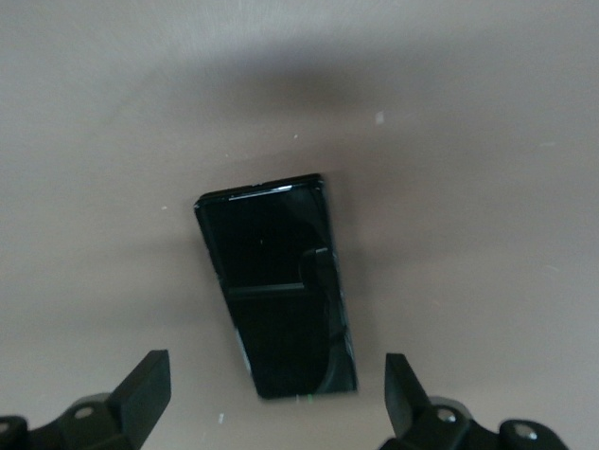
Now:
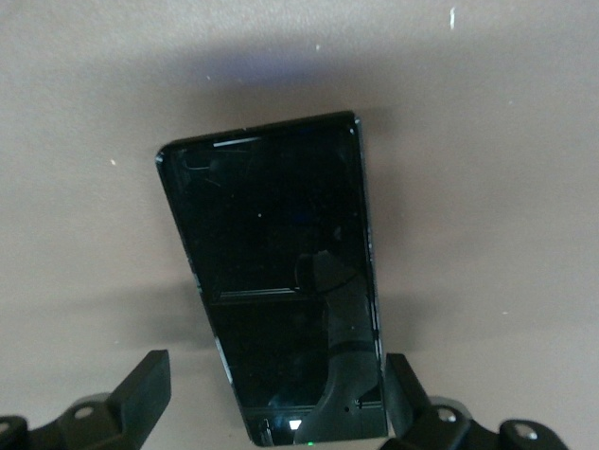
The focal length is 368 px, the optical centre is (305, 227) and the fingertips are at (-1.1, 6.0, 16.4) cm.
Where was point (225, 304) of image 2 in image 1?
[240, 299]
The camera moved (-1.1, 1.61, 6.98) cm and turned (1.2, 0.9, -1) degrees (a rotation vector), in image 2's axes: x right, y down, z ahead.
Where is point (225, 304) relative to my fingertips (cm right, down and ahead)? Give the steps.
Same point in image 1: (240, 299)
Lens distortion: small
Corrected for the turn = (240, 299) rotated by (-1.2, -0.9, 1) degrees = (232, 306)
Shift in x = 232 - 225 = 7 px, too small to triangulate
Estimated depth ≈ 14.6 cm
Right of the camera = (x - centre x) · depth / focal length = (225 - 305) · 14.6 / 368 = -3.2 cm
Down from the camera = (y - centre y) · depth / focal length = (304 - 227) · 14.6 / 368 = 3.1 cm
Offset = (right, down, depth) - fingertips = (-3.2, 3.1, 14.6) - (-1.1, 6.0, 16.4) = (-2.1, -2.9, -1.8) cm
If I closed now, would that point be between the fingertips? no
